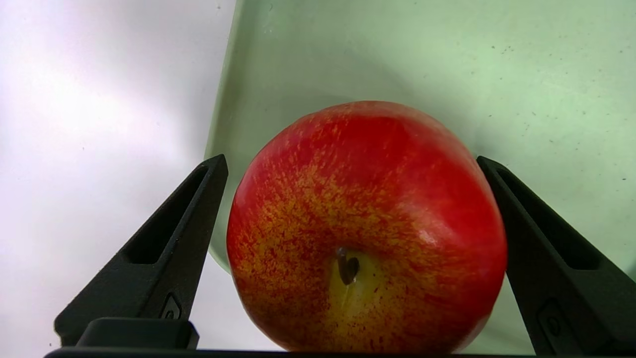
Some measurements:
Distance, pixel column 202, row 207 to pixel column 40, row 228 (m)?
about 0.155 meters
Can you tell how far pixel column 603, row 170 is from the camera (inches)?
about 4.8 inches
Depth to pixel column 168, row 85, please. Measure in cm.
about 15.5 centimeters
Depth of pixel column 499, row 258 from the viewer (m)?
about 0.074 meters
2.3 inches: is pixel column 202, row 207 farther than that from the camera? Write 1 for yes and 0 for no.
1
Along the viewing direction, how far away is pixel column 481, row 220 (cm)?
about 7.2 centimeters
